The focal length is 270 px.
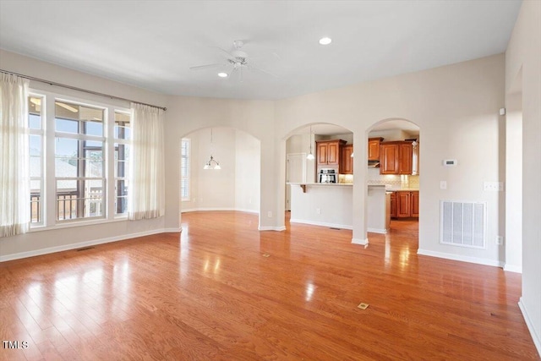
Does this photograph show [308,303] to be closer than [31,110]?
Yes

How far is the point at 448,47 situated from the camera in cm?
381

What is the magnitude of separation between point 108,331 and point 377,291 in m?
2.72

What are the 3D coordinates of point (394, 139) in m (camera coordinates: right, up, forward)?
(4.21, 1.38, 9.23)

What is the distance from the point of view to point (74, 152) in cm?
497

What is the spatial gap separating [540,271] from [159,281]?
145 inches

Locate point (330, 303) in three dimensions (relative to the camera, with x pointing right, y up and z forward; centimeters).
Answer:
(62, -127, 279)

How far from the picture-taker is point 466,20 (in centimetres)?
316

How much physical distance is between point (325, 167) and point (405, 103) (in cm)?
552

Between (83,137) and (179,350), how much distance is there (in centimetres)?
458

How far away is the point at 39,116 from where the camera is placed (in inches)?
177

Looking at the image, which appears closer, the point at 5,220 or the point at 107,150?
the point at 5,220

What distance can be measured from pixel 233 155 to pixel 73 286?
7.95 metres

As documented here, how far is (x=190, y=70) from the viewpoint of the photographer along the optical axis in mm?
4762

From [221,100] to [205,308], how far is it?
16.4 feet

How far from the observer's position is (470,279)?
11.5 feet

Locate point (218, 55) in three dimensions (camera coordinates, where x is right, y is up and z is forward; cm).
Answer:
(-79, 191, 415)

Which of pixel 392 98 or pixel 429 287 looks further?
pixel 392 98

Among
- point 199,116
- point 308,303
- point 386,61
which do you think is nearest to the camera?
point 308,303

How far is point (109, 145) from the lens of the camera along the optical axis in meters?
5.36

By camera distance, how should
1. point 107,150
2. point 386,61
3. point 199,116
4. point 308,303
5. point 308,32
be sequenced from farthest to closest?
point 199,116 → point 107,150 → point 386,61 → point 308,32 → point 308,303

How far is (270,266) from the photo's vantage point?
3930mm

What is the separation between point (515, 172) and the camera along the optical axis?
379 cm
